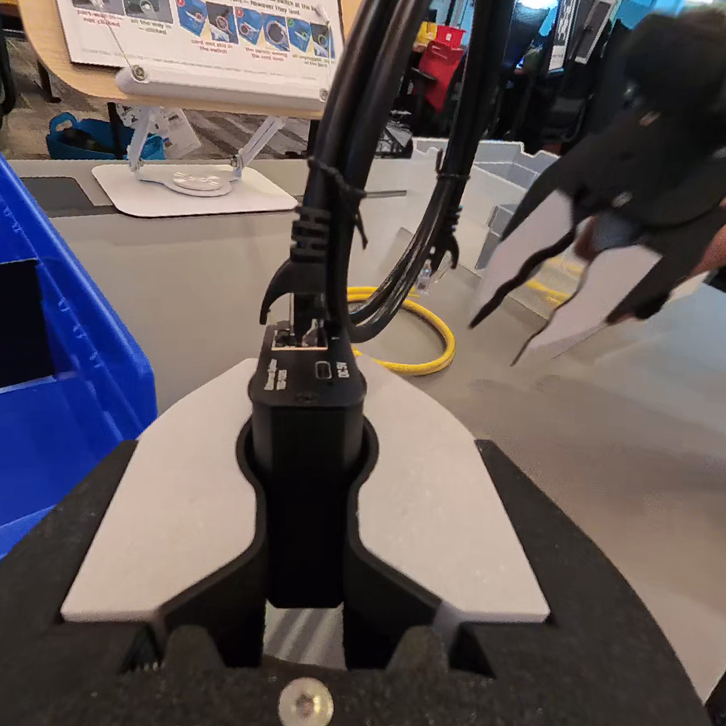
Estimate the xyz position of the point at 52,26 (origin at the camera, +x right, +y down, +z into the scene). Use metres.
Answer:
(-0.251, -0.267, 0.354)

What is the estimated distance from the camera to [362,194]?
3.94 inches

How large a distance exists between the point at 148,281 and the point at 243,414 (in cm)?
33.4

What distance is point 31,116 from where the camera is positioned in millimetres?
2861

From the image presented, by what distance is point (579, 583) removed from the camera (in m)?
0.068

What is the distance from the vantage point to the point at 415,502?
79 mm

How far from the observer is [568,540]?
0.075m

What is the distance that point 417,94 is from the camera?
109.10 inches

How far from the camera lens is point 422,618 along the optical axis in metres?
0.064

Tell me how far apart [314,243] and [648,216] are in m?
0.235

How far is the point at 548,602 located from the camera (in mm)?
65

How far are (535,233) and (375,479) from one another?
258 millimetres

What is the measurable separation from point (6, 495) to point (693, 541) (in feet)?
1.257

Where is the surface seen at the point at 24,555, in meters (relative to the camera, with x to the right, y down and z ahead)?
(-0.053, 0.030, 0.062)

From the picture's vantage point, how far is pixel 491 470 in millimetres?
88

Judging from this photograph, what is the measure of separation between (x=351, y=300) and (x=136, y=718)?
0.382 m

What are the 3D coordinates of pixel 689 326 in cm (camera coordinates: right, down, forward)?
(36.1, -3.6, 55.4)
